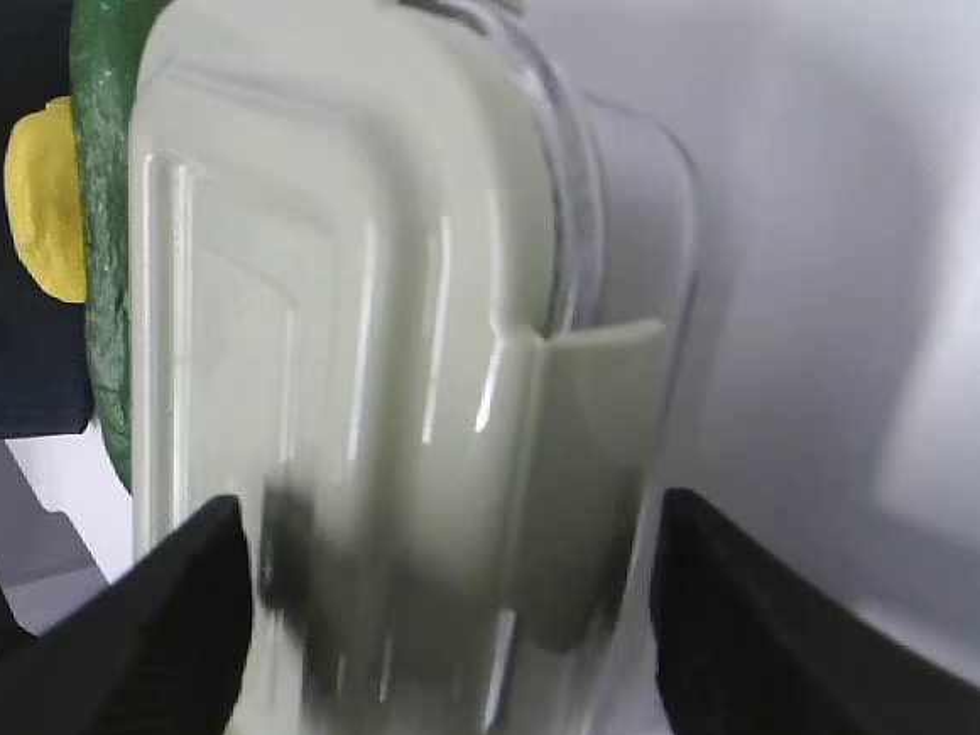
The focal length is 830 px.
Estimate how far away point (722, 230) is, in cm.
12.1
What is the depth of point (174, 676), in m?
0.090
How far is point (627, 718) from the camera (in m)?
0.148
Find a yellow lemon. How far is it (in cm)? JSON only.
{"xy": [41, 156], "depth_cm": 26.6}
